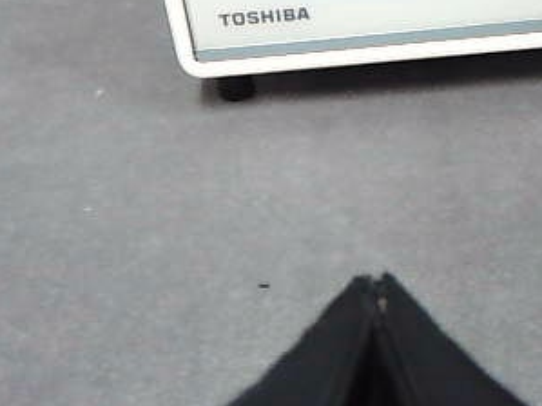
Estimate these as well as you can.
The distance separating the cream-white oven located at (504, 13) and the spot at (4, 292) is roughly 243 millimeters.
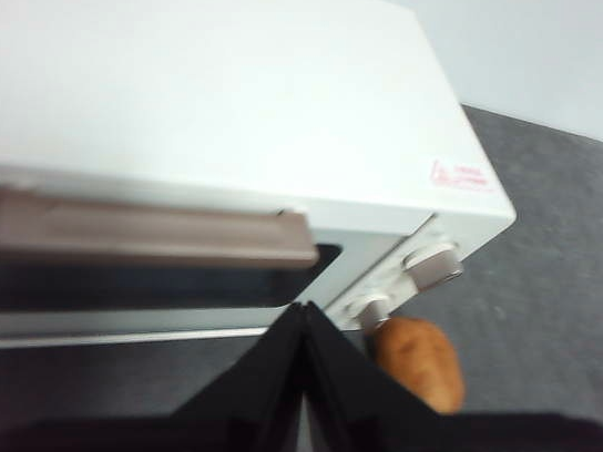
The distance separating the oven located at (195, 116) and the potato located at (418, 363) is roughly 280 millimeters.
